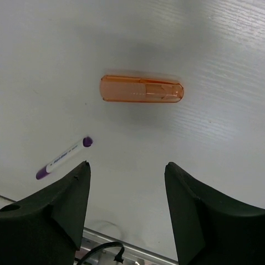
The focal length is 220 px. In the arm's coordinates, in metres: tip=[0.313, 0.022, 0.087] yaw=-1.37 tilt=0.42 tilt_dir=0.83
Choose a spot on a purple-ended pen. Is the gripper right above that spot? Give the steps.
Purple-ended pen: pixel (63, 158)
Spot straight below the gripper: (152, 107)
Offset right in the image ≈ -0.117 m
Offset up in the image ≈ -0.083 m
Image right, in the arm's axes = (cos(yaw), sin(yaw)) = (cos(-1.37), sin(-1.37)) = (0.199, -0.980)
Image up, in the arm's axes = (-sin(yaw), cos(yaw)) = (0.980, 0.199)
Move = offset right × image right + offset up × image up = -0.117 × (0.199, -0.980) + (-0.083) × (0.980, 0.199) = (-0.105, 0.098) m
Goal = tip + move = (0.313, 0.022) + (-0.105, 0.098) = (0.208, 0.120) m
Distance to move = √((-0.105)² + 0.098²) = 0.144 m
Lined up (within 0.02 m)? 0.144 ≥ 0.02, so no
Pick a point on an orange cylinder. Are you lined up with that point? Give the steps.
Orange cylinder: pixel (141, 89)
Spot straight below the gripper: (152, 107)
Offset right in the image ≈ -0.010 m
Offset up in the image ≈ 0.025 m
Image right, in the arm's axes = (cos(yaw), sin(yaw)) = (cos(-1.37), sin(-1.37)) = (0.199, -0.980)
Image up, in the arm's axes = (-sin(yaw), cos(yaw)) = (0.980, 0.199)
Move = offset right × image right + offset up × image up = -0.010 × (0.199, -0.980) + 0.025 × (0.980, 0.199) = (0.023, 0.015) m
Goal = tip + move = (0.313, 0.022) + (0.023, 0.015) = (0.336, 0.037) m
Distance to move = √(0.023² + 0.015²) = 0.027 m
Lined up (within 0.02 m)? 0.027 ≥ 0.02, so no
